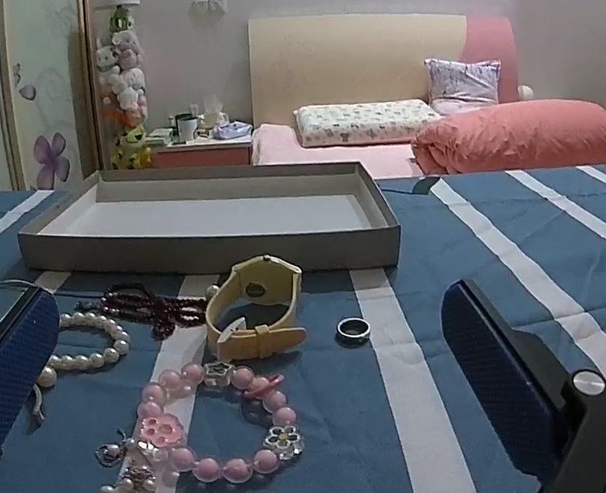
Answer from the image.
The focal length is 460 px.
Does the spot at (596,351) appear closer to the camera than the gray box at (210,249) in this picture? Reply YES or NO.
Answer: YES
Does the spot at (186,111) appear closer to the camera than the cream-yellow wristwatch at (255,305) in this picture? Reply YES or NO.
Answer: NO
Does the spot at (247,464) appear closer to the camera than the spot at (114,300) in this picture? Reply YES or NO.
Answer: YES
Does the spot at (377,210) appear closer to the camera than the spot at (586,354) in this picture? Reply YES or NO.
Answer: NO
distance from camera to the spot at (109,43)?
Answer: approx. 1955 millimeters
